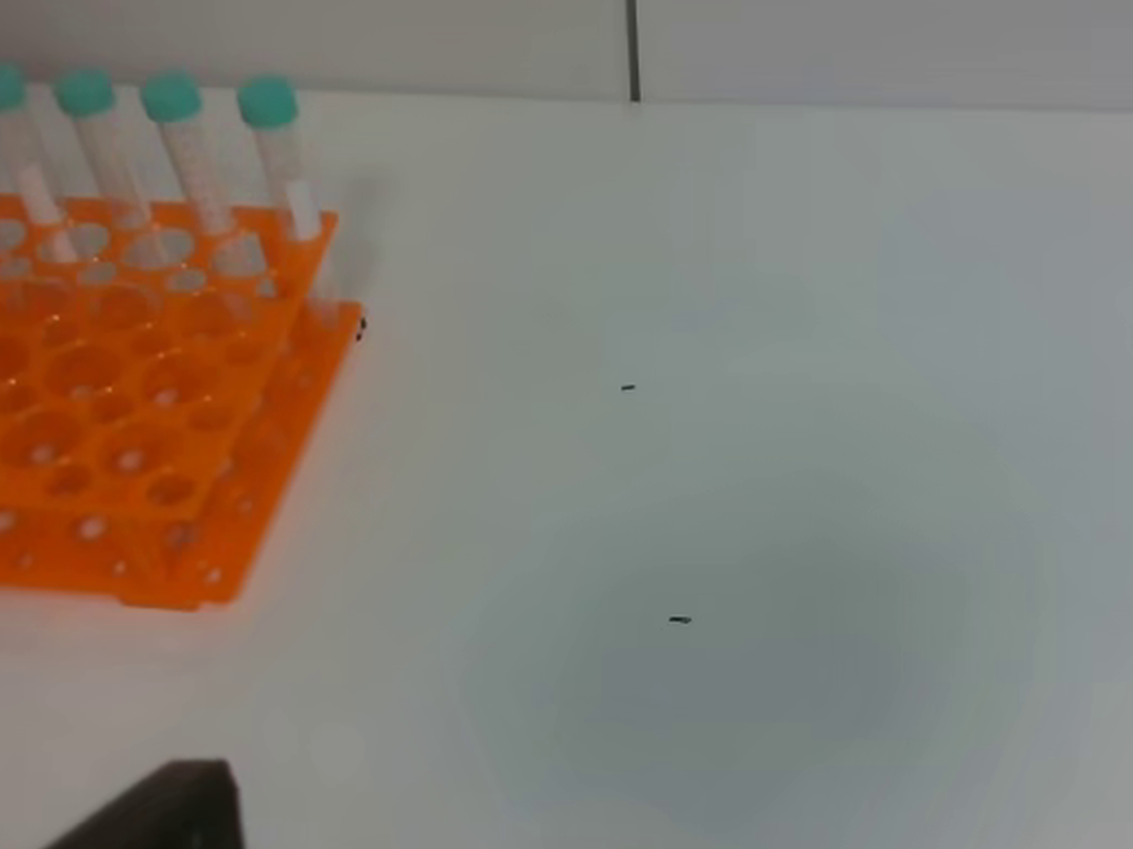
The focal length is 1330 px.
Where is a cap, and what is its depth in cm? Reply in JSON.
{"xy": [86, 90], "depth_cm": 49.8}
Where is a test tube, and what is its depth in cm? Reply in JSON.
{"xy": [265, 101], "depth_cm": 47.9}
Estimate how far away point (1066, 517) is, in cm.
49.8
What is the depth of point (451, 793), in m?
0.426
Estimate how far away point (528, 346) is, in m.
0.563
